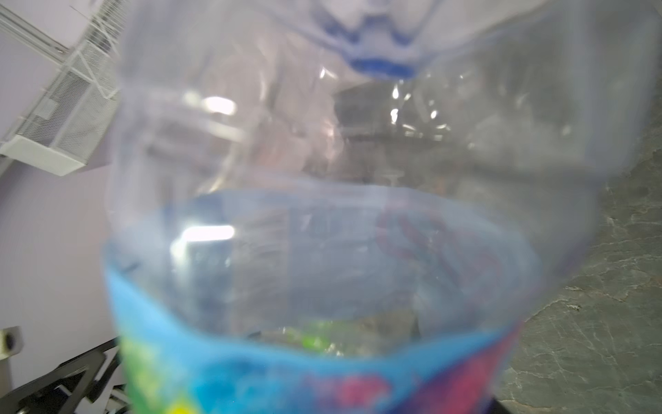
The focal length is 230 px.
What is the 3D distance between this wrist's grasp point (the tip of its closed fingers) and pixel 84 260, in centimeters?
82.4

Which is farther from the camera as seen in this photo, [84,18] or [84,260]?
[84,260]

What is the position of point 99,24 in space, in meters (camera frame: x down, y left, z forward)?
(-0.380, 0.547, 0.538)

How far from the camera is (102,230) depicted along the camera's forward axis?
63.8 cm

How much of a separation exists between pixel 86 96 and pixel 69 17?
7.28 inches

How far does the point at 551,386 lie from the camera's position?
246mm

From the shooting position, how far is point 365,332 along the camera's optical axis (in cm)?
16.3

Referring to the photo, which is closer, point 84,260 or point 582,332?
point 582,332

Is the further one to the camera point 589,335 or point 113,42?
point 113,42

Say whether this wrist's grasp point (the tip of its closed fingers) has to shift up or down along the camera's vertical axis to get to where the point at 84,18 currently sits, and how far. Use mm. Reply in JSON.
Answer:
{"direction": "up", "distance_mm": 443}

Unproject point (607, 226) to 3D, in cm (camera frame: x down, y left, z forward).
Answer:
(2.9, -31.8, 27.1)

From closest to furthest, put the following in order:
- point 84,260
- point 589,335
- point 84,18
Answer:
point 589,335 < point 84,18 < point 84,260

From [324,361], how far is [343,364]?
18 mm

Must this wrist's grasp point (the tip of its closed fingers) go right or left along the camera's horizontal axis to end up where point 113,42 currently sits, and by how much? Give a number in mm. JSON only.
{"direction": "left", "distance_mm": 548}

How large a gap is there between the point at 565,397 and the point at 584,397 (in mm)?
15

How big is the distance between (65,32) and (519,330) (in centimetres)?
107.4

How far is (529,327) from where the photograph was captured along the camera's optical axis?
0.271 meters

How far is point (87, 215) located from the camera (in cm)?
61.8

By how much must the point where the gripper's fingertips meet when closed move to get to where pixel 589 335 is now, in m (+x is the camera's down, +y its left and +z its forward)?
(0.085, -0.272, 0.152)

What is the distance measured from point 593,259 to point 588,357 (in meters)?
0.099

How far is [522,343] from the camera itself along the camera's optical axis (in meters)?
0.269

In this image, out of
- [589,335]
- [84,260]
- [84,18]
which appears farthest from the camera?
[84,260]

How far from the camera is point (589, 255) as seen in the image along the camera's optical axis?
0.882 ft

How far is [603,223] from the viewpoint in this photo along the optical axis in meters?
0.273

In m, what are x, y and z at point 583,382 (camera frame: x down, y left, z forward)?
(0.175, -0.254, 0.236)

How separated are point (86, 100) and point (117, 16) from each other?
0.627ft

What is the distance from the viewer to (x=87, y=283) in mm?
596
